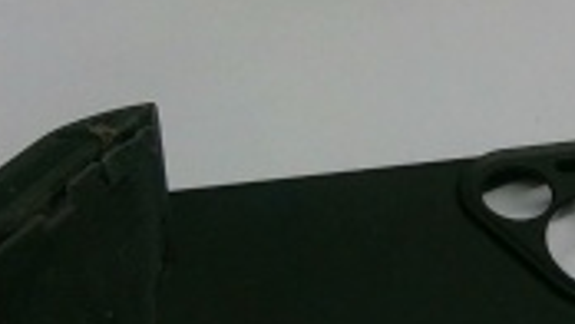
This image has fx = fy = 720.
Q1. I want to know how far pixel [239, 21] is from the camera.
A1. Estimated at 26.2 centimeters.

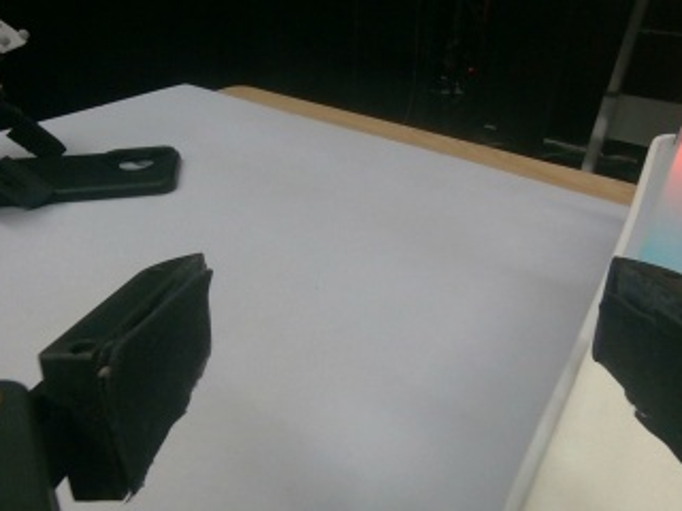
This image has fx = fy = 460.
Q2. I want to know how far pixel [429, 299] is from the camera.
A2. Estimated at 27.7 centimeters.

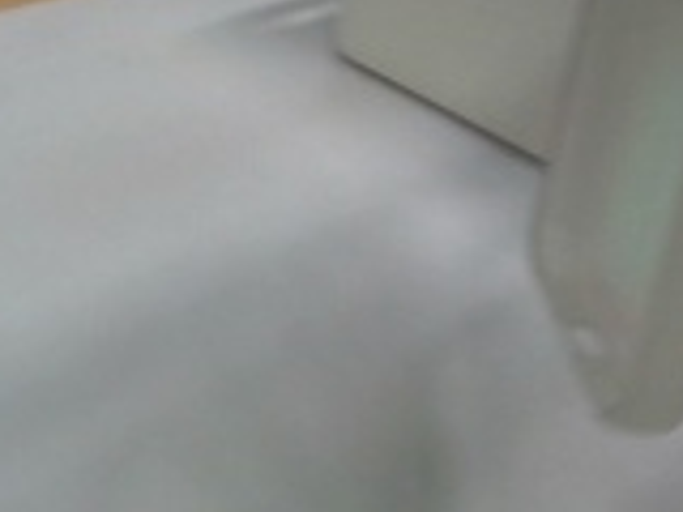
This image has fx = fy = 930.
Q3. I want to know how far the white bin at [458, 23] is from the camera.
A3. Estimated at 39.2 centimeters.

